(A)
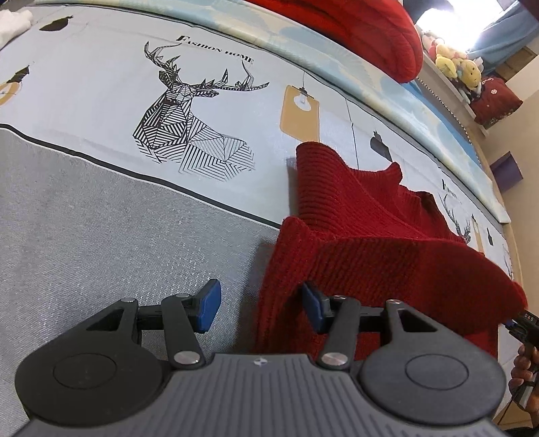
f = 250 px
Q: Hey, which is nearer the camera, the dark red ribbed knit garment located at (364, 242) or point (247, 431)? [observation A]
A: Point (247, 431)
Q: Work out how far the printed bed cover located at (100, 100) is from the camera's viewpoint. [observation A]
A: 18.9 centimetres
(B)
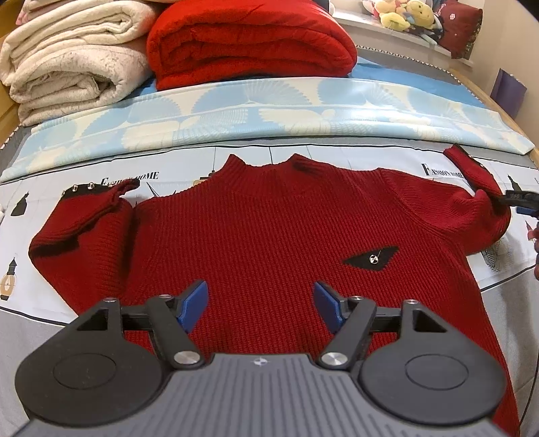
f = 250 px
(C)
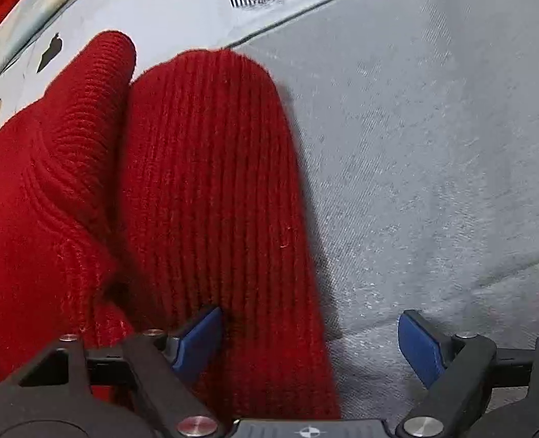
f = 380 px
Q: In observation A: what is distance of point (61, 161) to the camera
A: 15.3 centimetres
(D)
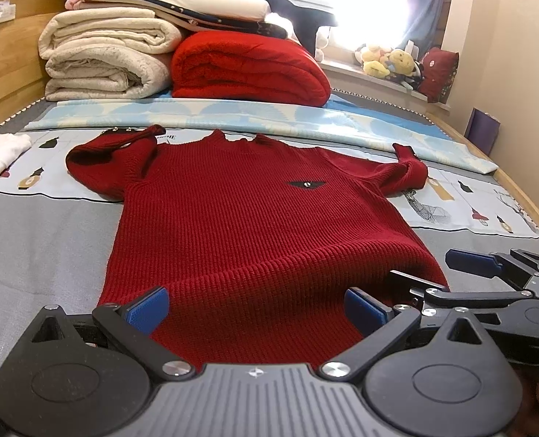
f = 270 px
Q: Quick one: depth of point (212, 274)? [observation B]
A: 27.5 centimetres
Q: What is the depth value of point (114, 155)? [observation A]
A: 17.8 centimetres
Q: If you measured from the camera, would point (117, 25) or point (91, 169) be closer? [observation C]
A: Point (91, 169)
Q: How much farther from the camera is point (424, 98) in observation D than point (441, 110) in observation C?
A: 114.4 centimetres
